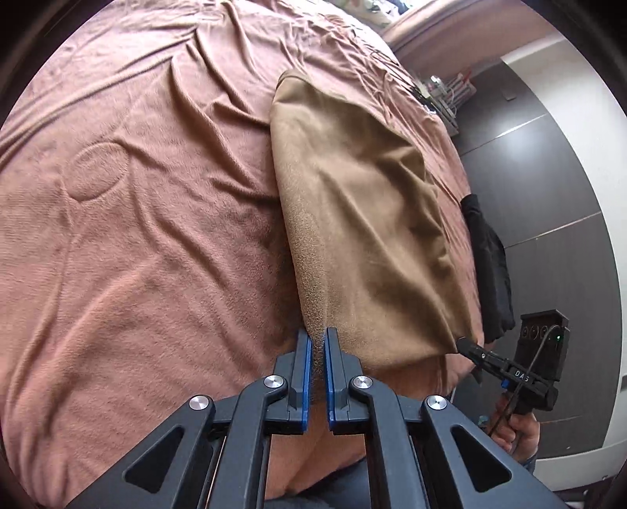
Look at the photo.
**how far is point (414, 338) from point (319, 156) in real life
[inches]**
7 in

**how far is point (248, 379) from point (344, 412) in real life
[inches]**
4 in

**how far is point (399, 175) from point (494, 166) in real life
[inches]**
58 in

**Could you estimate how far point (377, 139) is from the camera? [inches]**
9 in

**Tell me the distance between the camera and point (248, 379). [inches]**
5 in

**Which one's nearer, point (319, 156) or point (399, 175)?**
Point (319, 156)

**How far is point (494, 166) from where the picture was taken? [inches]**
43 in

